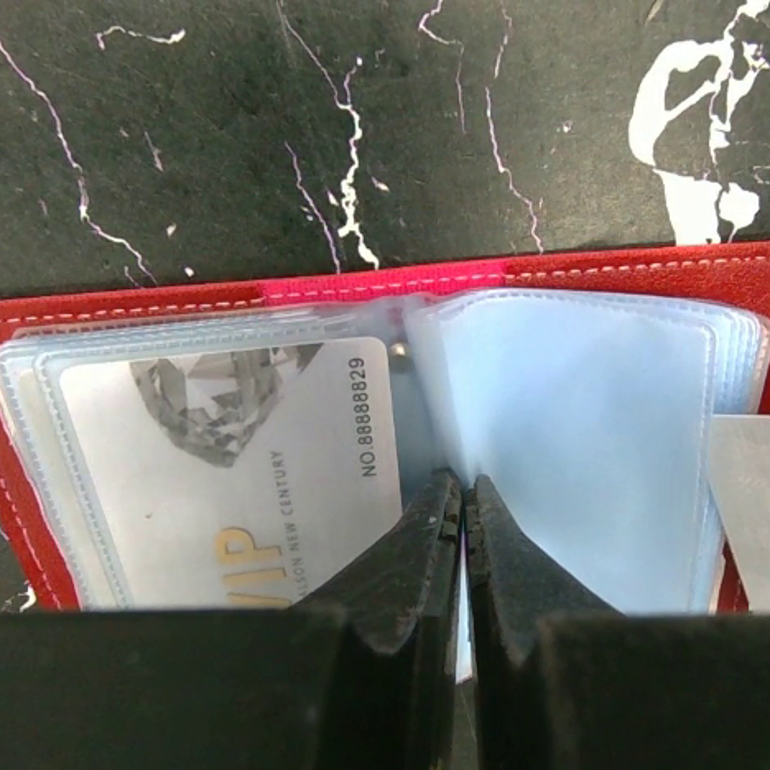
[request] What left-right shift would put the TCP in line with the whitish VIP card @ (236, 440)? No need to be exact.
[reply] left by 4 centimetres
